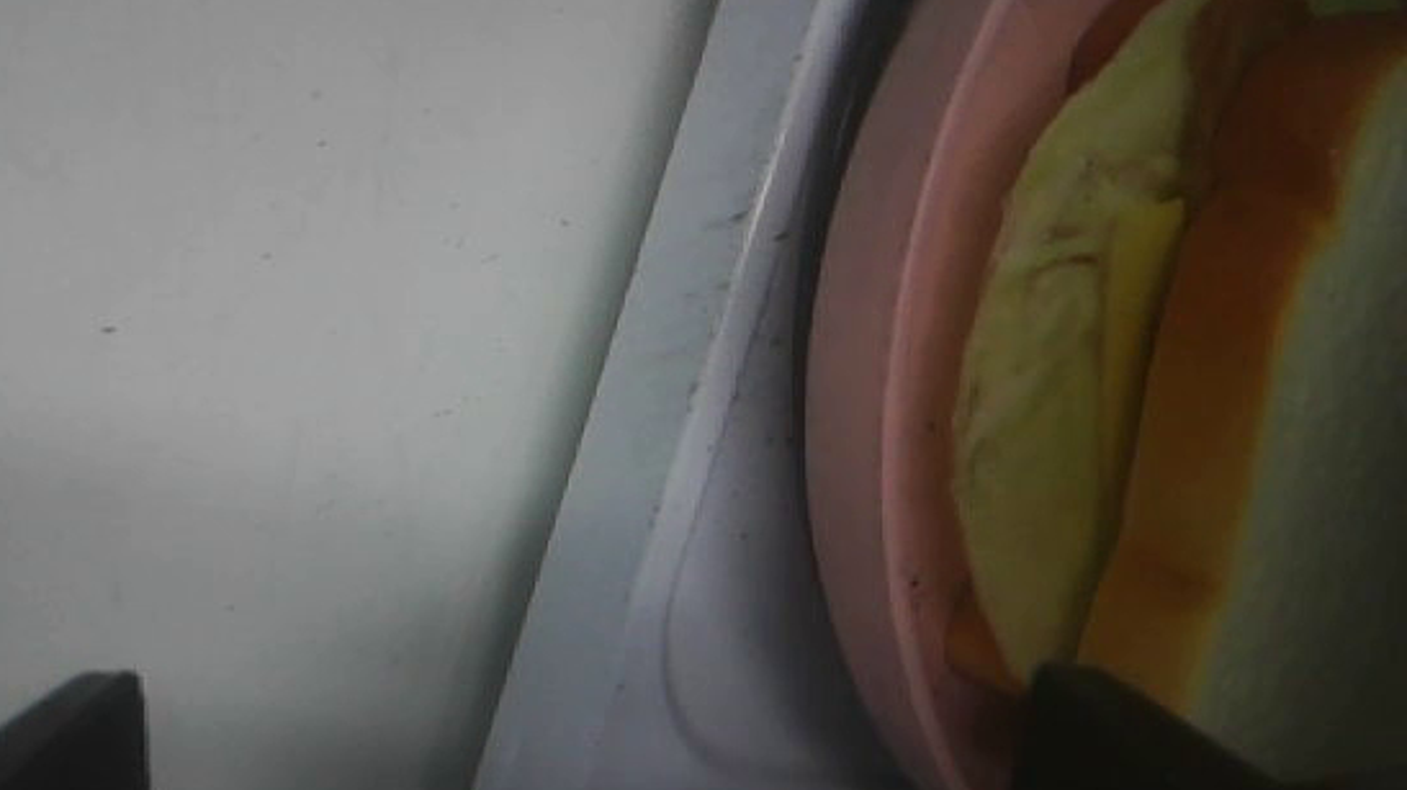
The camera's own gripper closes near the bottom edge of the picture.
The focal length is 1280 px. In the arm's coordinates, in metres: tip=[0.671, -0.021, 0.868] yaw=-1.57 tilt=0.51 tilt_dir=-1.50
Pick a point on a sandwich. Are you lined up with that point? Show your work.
Sandwich: at (1202, 376)
Where the gripper would land: (224, 406)
Error right in the picture: about 0.143 m
Error up in the picture: about 0.009 m
Picture right, in the arm's axes = (cos(yaw), sin(yaw)) = (cos(-1.57), sin(-1.57)) = (0.001, -1.000)
Picture up, in the arm's axes = (-sin(yaw), cos(yaw)) = (1.000, 0.001)
Move = error right * picture right + error up * picture up = 0.143 * (0.001, -1.000) + 0.009 * (1.000, 0.001) = (0.009, -0.143) m
New position = tip + move = (0.671, -0.021) + (0.009, -0.143) = (0.680, -0.164) m
Length of the move = sqrt(0.009^2 + (-0.143)^2) = 0.143 m
Lined up (within 0.02 m)? 0.143 >= 0.02, so no
